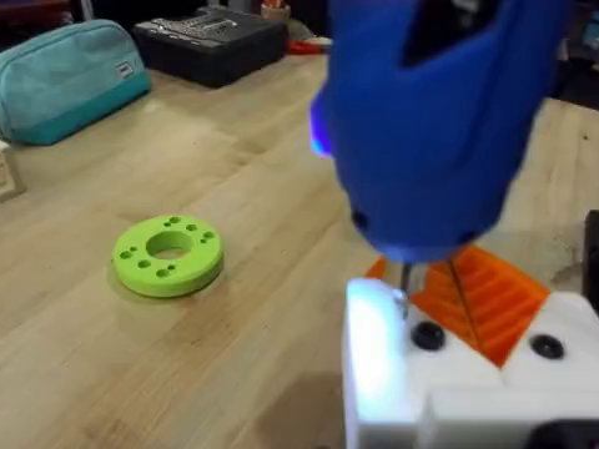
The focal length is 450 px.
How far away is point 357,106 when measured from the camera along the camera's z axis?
3.62 inches

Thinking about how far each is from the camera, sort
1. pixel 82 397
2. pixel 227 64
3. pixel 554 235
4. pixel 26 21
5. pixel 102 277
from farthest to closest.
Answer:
pixel 26 21 → pixel 227 64 → pixel 554 235 → pixel 102 277 → pixel 82 397

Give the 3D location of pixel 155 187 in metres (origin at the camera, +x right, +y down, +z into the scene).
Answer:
(-0.152, -0.039, 0.493)

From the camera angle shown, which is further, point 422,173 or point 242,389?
point 242,389

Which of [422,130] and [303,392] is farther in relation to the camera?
[303,392]

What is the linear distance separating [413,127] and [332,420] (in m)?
0.258

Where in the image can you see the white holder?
(382, 362)

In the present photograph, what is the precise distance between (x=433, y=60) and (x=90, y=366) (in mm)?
317

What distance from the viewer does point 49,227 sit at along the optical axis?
1.414ft

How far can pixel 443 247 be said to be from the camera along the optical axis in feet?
0.342

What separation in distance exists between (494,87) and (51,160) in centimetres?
53.7

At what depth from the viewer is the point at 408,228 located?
0.336 feet

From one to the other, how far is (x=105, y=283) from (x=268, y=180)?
0.214 meters

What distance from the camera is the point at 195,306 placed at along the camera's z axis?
36.8 cm

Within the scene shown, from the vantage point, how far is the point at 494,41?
0.077m

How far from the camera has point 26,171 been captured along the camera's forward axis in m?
0.500

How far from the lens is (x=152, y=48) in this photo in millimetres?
727

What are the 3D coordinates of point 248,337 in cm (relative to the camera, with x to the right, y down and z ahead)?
(-3.8, 8.6, 34.7)
